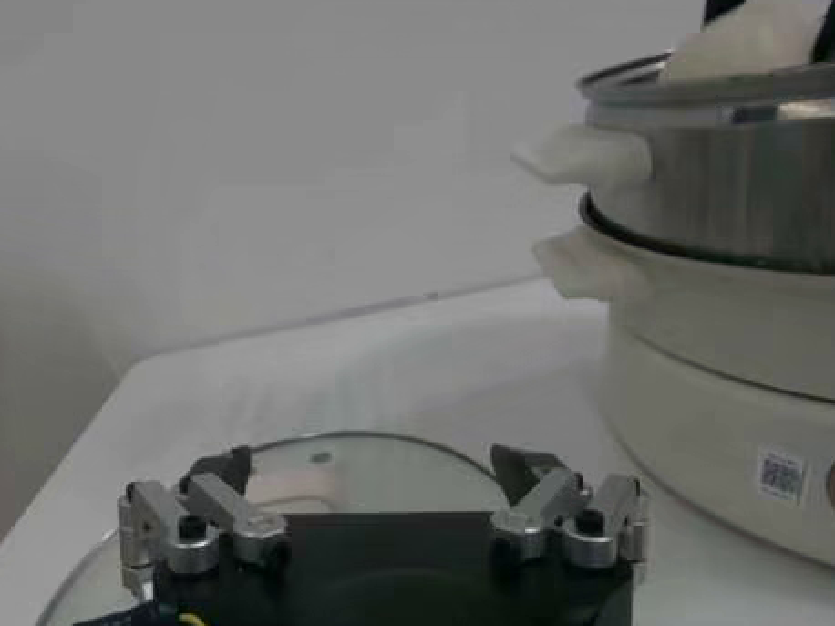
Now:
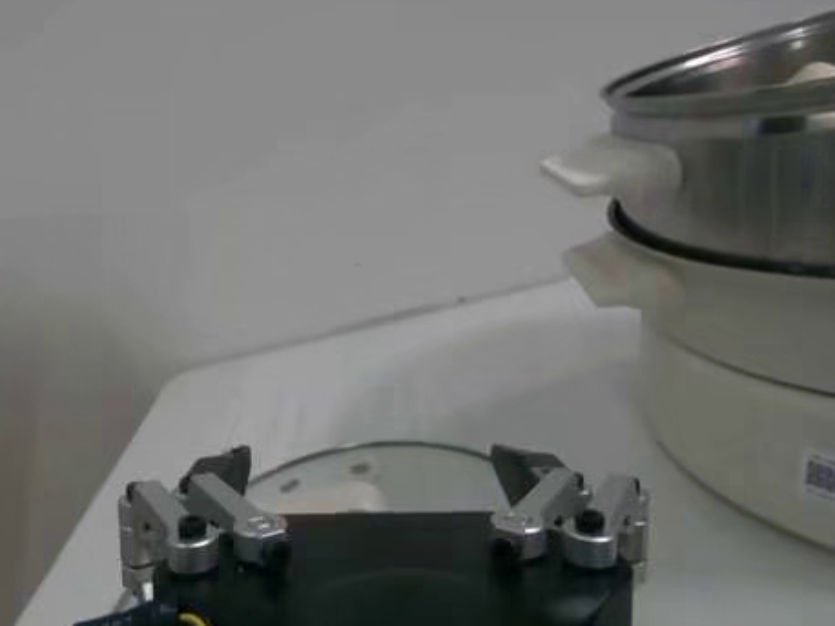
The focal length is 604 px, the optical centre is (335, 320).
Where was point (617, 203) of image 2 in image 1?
[588, 198]
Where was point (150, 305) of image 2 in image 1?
[117, 286]
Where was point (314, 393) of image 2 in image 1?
[280, 381]
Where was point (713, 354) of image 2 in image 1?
[678, 350]
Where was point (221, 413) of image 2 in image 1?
[184, 398]
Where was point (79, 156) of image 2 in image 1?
[49, 128]
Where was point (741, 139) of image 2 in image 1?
[713, 128]
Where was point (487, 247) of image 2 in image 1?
[463, 242]
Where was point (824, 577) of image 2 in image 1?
[776, 578]
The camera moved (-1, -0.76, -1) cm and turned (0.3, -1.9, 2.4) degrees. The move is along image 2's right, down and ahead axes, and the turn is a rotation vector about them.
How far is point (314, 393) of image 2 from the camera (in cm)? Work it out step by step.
Match in image 1: (280, 381)
Lens distortion: small
With the camera's turn undone = (280, 381) rotated by (-0.3, 1.9, -2.4) degrees = (303, 386)
Parallax in x = 303 - 314 = -11 px
Pixels from centre = 303 - 335 = -32 px
Depth = (focal length * move right - pixels from centre * move ahead) / parallax = (604 * (-1) - (-32) * (-1)) / (-11) = (-604 - 32) / (-11) = -636 / (-11) = 57.8 cm
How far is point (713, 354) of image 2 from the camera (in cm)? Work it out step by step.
Match in image 1: (678, 350)
Lens distortion: small
With the camera's turn undone = (678, 350) rotated by (-0.3, 1.9, -2.4) degrees = (706, 339)
Parallax in y = 339 - 354 = -15 px
Pixels from centre = 339 - 320 = 19 px
Depth = (focal length * move down - pixels from centre * move ahead) / parallax = (604 * (-0.76) - 19 * (-1)) / (-15) = (-459.04 - (-19)) / (-15) = -440.04 / (-15) = 29.3 cm
